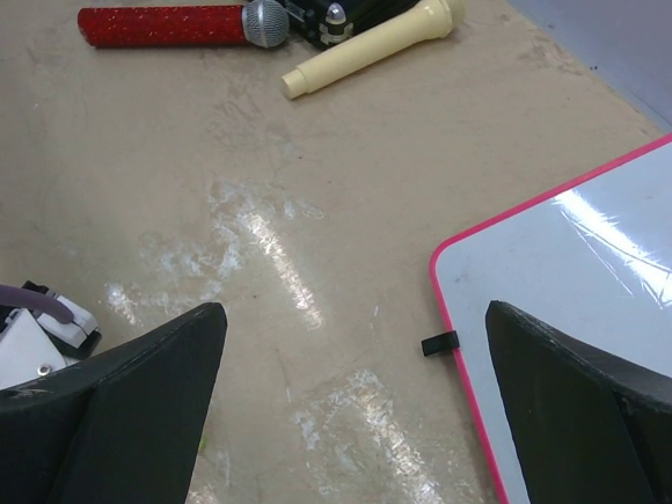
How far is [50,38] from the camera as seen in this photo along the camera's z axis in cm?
55.5

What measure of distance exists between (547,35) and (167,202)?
485 millimetres

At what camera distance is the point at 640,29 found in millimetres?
482

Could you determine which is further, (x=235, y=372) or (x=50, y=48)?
(x=50, y=48)

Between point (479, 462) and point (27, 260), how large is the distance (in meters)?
0.422

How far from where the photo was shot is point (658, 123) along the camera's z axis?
483mm

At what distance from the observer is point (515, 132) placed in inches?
18.72

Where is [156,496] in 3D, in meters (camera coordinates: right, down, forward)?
(-0.040, 0.055, 0.102)

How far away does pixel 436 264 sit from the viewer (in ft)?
1.229

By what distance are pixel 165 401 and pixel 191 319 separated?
0.079 feet

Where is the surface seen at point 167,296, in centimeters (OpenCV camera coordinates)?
(-14.6, 3.8, 40.1)

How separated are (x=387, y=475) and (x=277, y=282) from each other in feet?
0.592

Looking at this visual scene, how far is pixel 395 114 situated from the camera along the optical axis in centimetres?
49.0

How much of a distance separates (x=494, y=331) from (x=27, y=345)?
0.211 metres

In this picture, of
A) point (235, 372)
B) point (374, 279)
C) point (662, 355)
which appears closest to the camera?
point (662, 355)

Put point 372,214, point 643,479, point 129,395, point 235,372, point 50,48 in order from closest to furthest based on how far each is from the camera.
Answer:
point 643,479 < point 129,395 < point 235,372 < point 372,214 < point 50,48

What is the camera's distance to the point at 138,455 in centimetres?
9.3

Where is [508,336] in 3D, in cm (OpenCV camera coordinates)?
(4.9, 2.4, 12.7)

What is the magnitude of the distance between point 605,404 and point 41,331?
24.1 cm

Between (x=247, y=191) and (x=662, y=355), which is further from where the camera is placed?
(x=247, y=191)

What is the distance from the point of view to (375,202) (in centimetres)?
44.0

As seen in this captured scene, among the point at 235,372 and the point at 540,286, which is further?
the point at 235,372

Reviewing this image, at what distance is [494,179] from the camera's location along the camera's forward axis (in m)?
0.449
